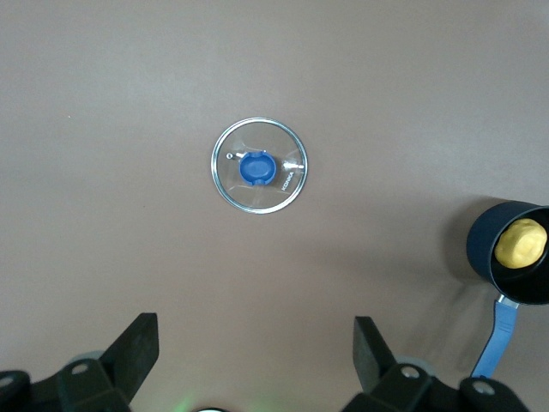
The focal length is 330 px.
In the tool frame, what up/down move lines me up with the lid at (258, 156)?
up by 11.5 cm
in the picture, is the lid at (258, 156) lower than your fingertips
no
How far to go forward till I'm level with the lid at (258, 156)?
39.7 cm
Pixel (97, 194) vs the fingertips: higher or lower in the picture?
higher
